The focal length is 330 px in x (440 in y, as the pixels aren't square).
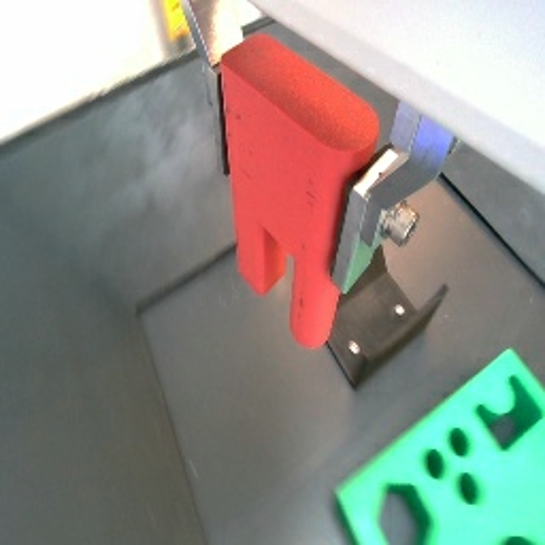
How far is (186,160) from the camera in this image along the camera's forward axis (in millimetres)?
467

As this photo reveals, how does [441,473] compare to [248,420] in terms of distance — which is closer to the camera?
[441,473]

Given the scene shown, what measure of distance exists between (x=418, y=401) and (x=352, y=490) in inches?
5.32

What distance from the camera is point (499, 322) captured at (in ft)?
1.423

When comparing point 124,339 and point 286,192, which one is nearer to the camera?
point 286,192

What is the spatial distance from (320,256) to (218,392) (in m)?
0.305

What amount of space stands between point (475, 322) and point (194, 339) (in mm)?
372

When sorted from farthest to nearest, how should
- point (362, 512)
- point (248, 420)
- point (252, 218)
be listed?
point (248, 420) > point (362, 512) > point (252, 218)

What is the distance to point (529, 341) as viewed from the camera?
421 mm

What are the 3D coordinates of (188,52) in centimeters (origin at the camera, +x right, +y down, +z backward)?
(-11.0, -23.6, -46.7)

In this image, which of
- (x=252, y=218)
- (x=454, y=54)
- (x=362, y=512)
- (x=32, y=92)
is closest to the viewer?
(x=454, y=54)

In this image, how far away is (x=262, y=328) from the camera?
1.470 feet

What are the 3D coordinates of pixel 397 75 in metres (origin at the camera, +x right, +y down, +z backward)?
(0.029, -0.033, -0.073)

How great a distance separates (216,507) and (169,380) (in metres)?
0.130

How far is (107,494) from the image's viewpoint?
302 mm

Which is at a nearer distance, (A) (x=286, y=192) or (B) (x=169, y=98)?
(A) (x=286, y=192)

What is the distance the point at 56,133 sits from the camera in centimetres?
41.6

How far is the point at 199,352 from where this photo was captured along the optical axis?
438 mm

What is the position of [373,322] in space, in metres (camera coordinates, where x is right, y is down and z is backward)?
(0.141, 0.047, -0.436)

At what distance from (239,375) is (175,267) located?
149 millimetres

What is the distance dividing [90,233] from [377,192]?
1.393 ft

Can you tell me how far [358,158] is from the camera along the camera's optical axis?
0.112 metres

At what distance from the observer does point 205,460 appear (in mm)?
382
